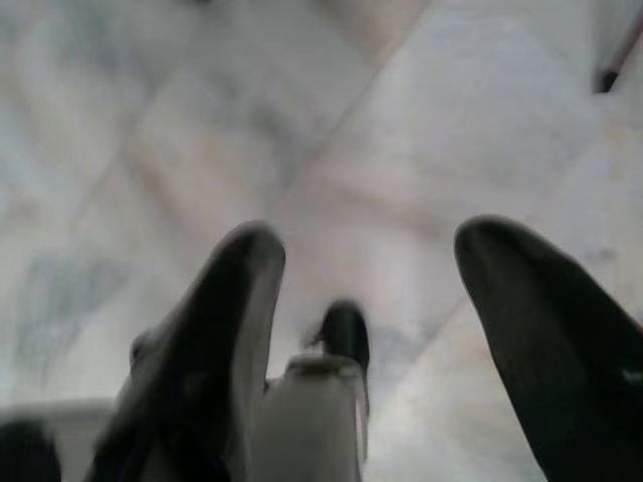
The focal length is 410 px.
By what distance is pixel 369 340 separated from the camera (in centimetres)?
60.5

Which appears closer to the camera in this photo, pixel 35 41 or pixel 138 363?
pixel 138 363

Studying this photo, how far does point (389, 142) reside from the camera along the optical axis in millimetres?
615

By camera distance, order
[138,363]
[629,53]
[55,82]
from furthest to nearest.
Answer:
[55,82] → [629,53] → [138,363]

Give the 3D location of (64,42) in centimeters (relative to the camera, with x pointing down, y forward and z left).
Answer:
(-38.2, 80.2, 51.0)

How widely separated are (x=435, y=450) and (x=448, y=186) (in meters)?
0.394

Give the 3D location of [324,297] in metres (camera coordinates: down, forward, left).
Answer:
(0.098, 0.616, -0.006)

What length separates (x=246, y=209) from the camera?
63.7 centimetres

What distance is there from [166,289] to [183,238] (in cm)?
8.9

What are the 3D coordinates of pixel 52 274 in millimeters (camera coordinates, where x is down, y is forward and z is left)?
(71, 686, 458)

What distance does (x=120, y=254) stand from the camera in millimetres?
668

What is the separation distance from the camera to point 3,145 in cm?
77.5

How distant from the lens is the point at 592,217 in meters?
0.584

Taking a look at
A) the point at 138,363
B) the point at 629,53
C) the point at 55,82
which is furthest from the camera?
the point at 55,82

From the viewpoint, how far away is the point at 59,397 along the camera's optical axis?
2.239 feet

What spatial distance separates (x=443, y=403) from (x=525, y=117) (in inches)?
17.35

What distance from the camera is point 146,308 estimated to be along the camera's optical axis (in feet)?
2.162

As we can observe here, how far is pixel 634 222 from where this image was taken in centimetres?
57.8

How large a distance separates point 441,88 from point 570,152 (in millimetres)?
210

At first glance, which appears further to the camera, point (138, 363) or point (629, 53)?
point (629, 53)

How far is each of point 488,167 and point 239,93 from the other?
16.03 inches

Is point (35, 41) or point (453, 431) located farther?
point (35, 41)

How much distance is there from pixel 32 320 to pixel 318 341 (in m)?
0.499
